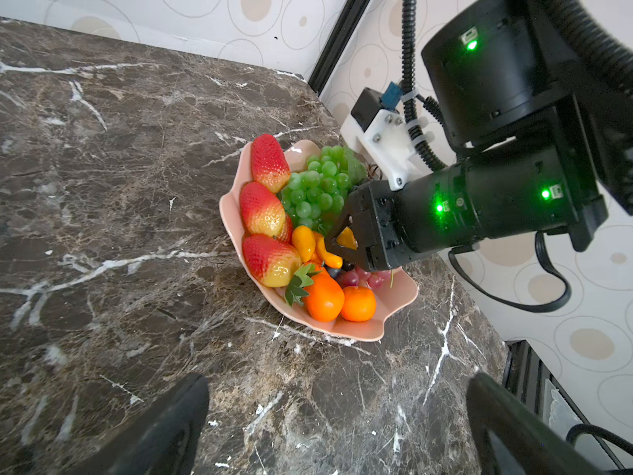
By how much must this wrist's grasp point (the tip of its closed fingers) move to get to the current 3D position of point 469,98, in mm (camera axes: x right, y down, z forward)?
(78, -122, 46)

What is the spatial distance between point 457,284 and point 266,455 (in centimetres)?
42.8

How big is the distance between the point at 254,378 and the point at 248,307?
6.3 centimetres

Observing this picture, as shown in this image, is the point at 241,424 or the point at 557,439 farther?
the point at 241,424

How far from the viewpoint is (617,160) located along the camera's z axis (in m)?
0.11

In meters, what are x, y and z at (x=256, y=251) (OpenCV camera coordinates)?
(-0.050, 0.011, 0.236)

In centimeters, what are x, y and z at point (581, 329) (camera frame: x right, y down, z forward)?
(48.9, 15.8, 45.0)

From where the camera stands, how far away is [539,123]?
132 millimetres

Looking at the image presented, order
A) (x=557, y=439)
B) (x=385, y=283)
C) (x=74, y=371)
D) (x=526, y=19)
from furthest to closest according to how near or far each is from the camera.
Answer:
1. (x=385, y=283)
2. (x=74, y=371)
3. (x=526, y=19)
4. (x=557, y=439)

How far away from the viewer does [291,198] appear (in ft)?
1.05

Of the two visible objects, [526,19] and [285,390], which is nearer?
[526,19]

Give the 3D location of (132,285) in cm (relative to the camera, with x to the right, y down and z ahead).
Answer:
(-15.6, 3.9, 24.2)

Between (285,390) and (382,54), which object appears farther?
(382,54)

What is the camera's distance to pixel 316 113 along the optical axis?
568 millimetres

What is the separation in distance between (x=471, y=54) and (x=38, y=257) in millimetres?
324

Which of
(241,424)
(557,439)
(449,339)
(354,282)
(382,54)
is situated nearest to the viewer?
(557,439)

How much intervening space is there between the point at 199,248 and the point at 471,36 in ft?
0.91

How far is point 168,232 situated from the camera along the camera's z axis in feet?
0.93

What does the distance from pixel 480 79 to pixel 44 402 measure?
0.32 metres

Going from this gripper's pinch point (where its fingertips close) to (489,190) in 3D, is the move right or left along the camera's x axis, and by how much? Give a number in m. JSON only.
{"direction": "right", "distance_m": 0.099}

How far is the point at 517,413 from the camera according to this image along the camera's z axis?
6.8 cm

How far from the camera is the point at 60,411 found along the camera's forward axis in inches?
7.30

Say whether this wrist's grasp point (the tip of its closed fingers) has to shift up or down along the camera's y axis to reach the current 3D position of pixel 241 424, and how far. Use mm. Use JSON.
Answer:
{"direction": "down", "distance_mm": 93}

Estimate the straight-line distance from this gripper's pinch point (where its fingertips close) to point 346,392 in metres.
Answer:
0.22

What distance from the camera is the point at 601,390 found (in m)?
0.45

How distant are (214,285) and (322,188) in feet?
0.51

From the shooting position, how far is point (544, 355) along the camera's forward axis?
50.1cm
